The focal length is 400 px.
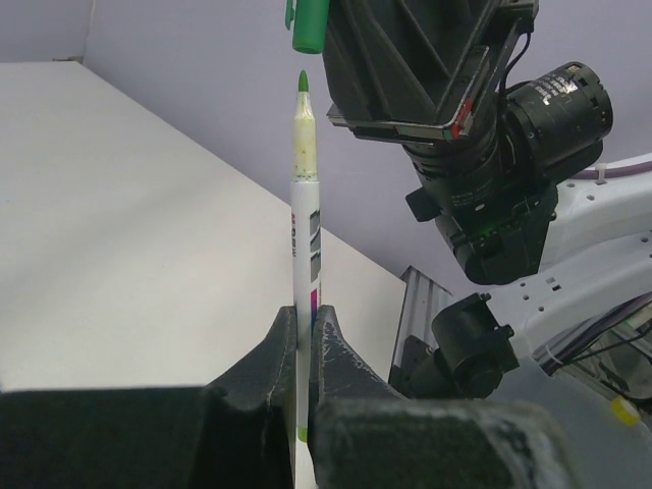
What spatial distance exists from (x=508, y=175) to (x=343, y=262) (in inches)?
15.91

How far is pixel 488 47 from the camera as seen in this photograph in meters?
0.188

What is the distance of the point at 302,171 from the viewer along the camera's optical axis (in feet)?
0.432

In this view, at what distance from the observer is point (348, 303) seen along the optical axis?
57.9 cm

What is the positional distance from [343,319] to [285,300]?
0.284ft

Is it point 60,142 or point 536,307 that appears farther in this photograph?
point 60,142

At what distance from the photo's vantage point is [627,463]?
0.631m

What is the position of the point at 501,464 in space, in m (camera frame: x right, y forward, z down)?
(0.014, 0.032, 0.018)

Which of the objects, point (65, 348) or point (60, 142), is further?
point (60, 142)

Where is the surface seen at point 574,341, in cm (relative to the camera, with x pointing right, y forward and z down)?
(43.1, 69.7, 16.7)

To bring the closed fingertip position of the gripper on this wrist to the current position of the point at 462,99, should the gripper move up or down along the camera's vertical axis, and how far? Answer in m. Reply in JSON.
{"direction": "up", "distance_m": 0.093}

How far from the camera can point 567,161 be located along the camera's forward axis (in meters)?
0.268

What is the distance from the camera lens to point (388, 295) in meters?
0.650

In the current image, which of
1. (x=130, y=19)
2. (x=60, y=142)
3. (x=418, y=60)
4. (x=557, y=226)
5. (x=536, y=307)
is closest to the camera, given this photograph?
(x=418, y=60)

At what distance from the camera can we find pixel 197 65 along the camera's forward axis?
0.699 meters

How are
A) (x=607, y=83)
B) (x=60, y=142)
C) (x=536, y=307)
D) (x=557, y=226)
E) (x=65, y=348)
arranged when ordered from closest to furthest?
(x=557, y=226), (x=65, y=348), (x=536, y=307), (x=60, y=142), (x=607, y=83)

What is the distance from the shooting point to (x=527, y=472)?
0.104ft

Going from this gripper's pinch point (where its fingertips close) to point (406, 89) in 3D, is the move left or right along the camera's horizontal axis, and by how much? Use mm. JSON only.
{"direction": "right", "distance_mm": 40}

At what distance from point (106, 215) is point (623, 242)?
1.827ft

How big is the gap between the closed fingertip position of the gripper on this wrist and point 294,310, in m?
0.013

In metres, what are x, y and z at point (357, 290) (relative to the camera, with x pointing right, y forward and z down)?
(0.040, 0.615, 0.066)

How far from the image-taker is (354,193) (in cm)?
72.2

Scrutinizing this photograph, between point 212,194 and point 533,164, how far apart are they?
473 millimetres

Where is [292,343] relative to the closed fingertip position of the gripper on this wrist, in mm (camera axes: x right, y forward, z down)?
(-2, -43, 1)

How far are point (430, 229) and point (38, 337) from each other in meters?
0.586

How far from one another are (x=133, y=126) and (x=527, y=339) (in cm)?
64.2
